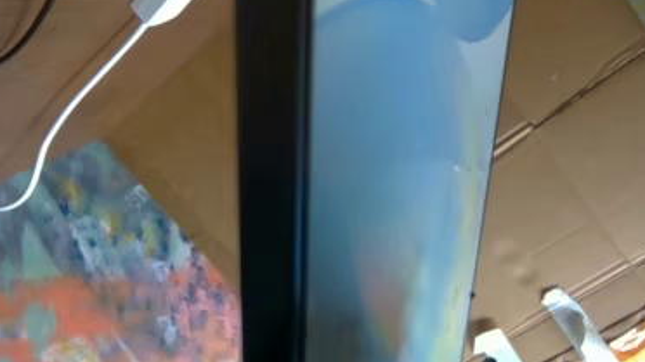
What's the camera's distance to the phone at x=368, y=191? In centimeters, please.
=> In camera coordinates, the phone at x=368, y=191 has a depth of 7.6 centimetres.
What's the camera's distance to the spot at pixel x=567, y=338? In centimeters, please.
=> The depth of the spot at pixel x=567, y=338 is 102.1 centimetres.
Compare the depth of the spot at pixel x=219, y=198 and the spot at pixel x=599, y=99. Which is farther?
=> From the camera's viewpoint, the farther of the spot at pixel x=219, y=198 and the spot at pixel x=599, y=99 is the spot at pixel x=219, y=198.
What's the camera's distance to the spot at pixel x=137, y=316? In centimeters, please.
=> The scene depth at the spot at pixel x=137, y=316 is 114.4 centimetres.
depth from camera for the spot at pixel x=122, y=295
In centimeters, please.
=> The camera sees the spot at pixel x=122, y=295 at a depth of 113.2 centimetres.
